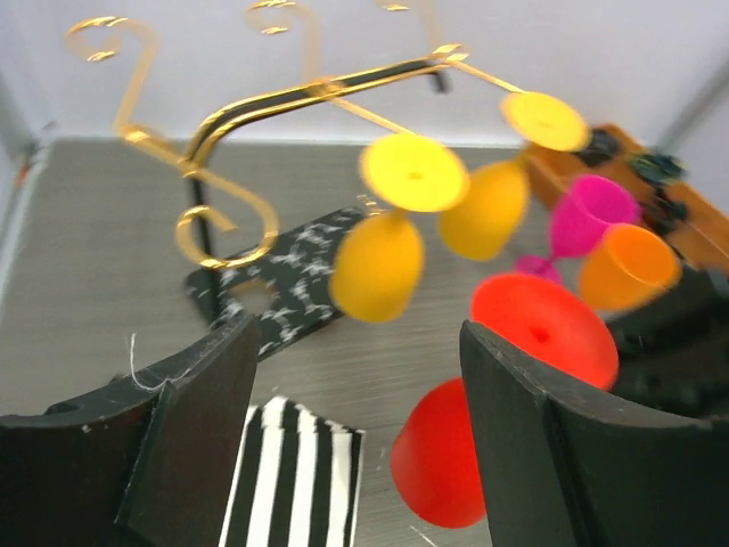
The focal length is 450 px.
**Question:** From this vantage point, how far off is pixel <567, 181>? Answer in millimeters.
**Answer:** I'd say 753 millimeters.

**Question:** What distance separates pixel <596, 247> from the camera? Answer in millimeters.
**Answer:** Depth: 533 millimeters.

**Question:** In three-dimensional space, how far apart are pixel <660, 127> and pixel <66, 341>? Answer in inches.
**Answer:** Looks like 43.4 inches.

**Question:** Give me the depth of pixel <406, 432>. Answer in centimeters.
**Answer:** Its depth is about 29.8 centimeters.

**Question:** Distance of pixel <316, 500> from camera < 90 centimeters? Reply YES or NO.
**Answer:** YES.

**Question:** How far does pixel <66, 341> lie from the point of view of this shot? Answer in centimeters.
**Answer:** The camera is 48.8 centimeters from pixel <66, 341>.

